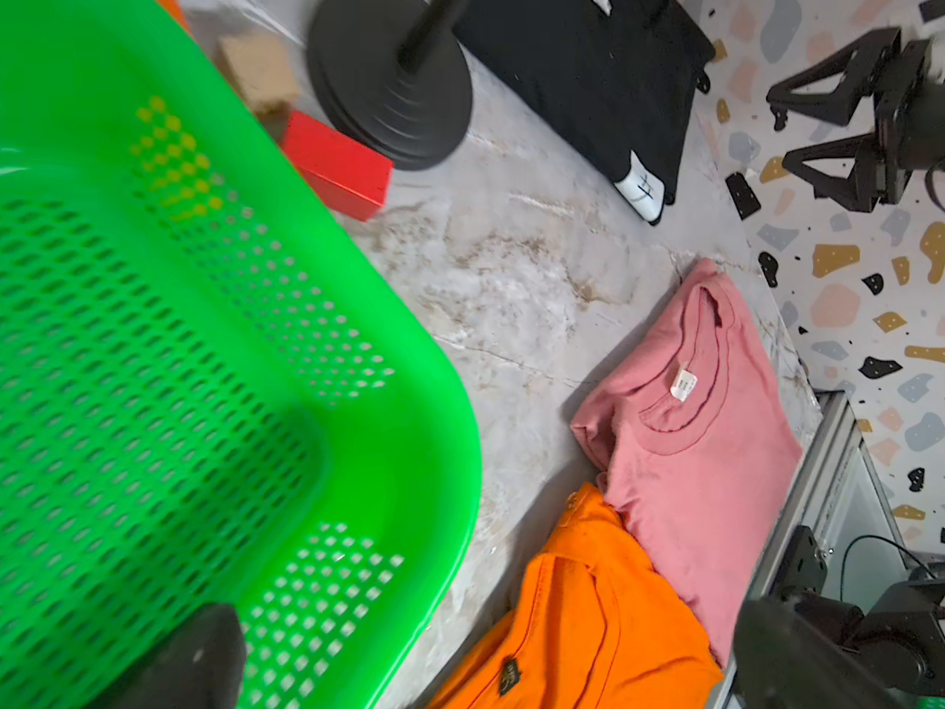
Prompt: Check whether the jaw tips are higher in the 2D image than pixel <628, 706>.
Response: yes

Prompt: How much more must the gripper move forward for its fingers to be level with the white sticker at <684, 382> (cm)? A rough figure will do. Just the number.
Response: 30

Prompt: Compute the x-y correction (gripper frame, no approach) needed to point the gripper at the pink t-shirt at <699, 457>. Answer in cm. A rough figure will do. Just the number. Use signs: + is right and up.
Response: [18, -19]

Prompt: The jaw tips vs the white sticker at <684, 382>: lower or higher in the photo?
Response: lower

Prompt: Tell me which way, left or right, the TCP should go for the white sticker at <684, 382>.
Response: right

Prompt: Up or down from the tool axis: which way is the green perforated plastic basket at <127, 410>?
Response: down

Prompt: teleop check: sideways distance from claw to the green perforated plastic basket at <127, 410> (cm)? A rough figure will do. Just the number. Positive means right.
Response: -16

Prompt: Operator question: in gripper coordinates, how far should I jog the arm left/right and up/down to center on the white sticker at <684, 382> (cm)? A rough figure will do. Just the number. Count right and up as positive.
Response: [16, -13]

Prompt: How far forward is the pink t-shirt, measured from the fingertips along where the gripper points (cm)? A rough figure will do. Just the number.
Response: 28

